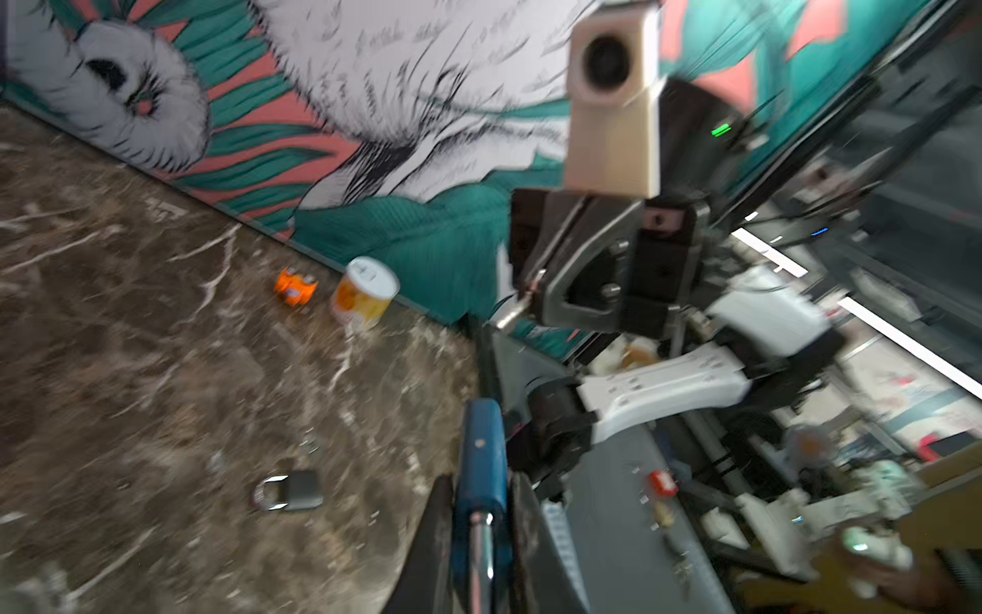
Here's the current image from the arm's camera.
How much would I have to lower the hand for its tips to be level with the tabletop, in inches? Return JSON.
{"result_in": 10.2}
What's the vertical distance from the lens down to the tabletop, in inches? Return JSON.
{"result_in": 13.2}
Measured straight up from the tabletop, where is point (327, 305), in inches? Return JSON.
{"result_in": 0.0}
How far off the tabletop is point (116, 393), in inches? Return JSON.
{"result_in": 0.0}
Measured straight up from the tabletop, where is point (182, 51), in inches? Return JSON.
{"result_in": 4.4}
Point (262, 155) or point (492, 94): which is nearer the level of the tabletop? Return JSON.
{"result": "point (262, 155)"}
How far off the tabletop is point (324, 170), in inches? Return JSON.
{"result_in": 3.1}
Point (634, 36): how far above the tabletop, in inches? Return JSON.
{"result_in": 15.0}
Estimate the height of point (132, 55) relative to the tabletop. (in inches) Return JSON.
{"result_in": 2.8}
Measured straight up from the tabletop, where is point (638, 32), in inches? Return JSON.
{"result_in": 15.1}
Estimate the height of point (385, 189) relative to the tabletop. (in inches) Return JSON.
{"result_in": 4.2}
